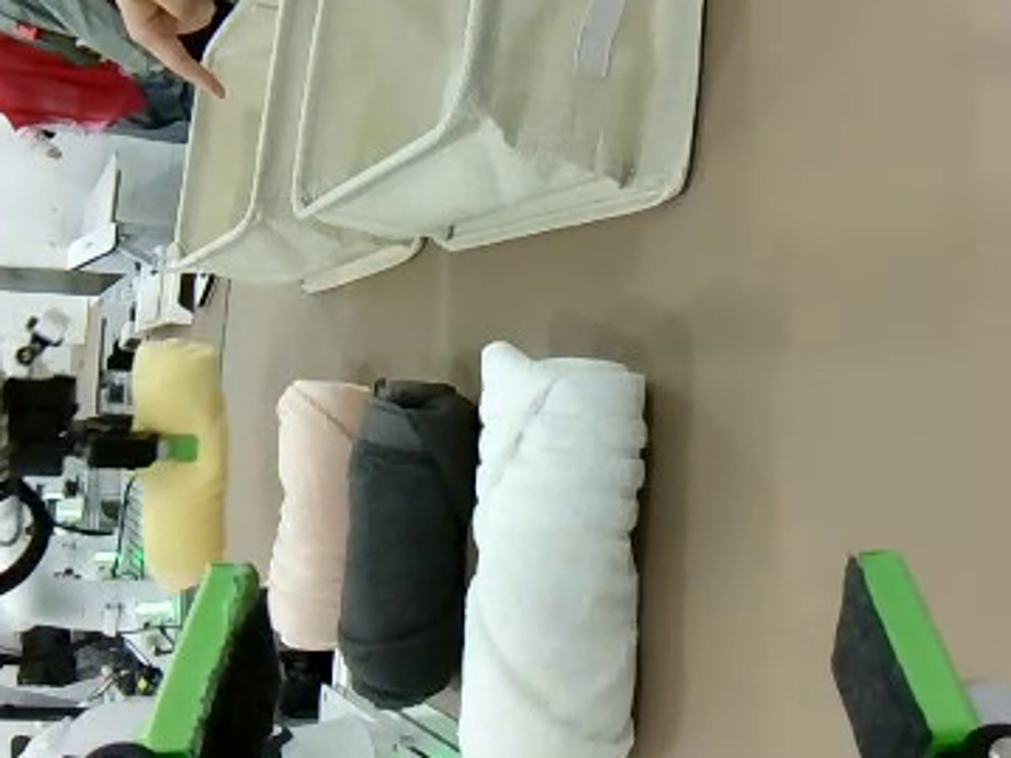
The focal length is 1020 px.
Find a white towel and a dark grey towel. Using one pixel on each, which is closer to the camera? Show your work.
White towel: at (556, 590), depth ≈ 45.9 cm
Dark grey towel: at (412, 471), depth ≈ 61.3 cm
Depths: 45.9 < 61.3
Closer to the camera: white towel
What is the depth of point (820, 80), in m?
0.438
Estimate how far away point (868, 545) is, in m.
0.385
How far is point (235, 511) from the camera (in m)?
1.142
